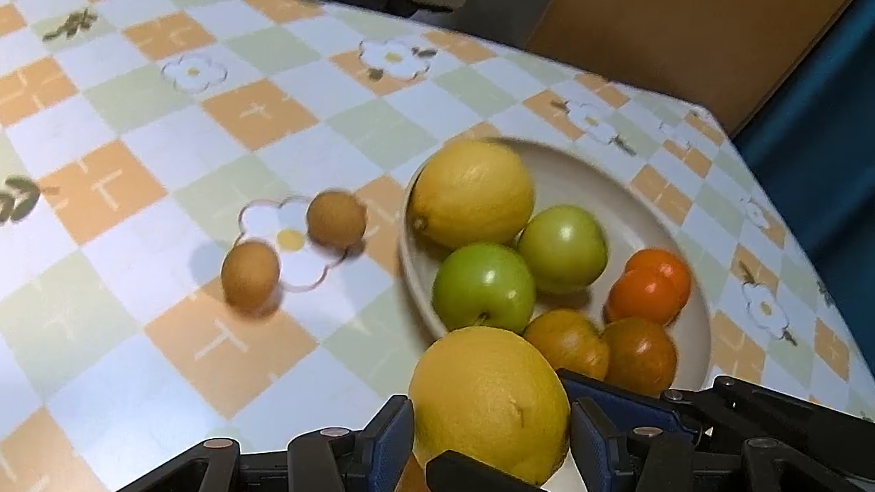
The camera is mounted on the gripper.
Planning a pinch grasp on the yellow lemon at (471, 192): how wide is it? 2.3 inches.
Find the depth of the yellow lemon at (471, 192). 9.8 inches.
